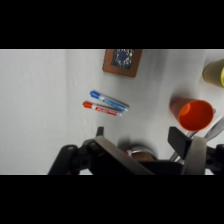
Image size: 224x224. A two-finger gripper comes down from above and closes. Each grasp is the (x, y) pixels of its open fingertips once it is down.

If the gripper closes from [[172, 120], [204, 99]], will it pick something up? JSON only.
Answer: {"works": true}

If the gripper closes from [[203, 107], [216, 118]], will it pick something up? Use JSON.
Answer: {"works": false, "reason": "finger_hits_object"}

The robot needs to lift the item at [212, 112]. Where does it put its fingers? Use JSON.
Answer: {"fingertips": [[179, 127], [202, 99]]}

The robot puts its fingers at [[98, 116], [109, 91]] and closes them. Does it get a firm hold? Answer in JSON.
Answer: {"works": true}

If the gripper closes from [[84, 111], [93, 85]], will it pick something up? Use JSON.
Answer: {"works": false, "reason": "off_balance"}

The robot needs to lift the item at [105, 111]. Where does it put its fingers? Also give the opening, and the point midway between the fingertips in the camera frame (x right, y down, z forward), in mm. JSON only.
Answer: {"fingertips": [[101, 114], [110, 95]], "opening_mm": 69, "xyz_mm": [-21, -26, 378]}

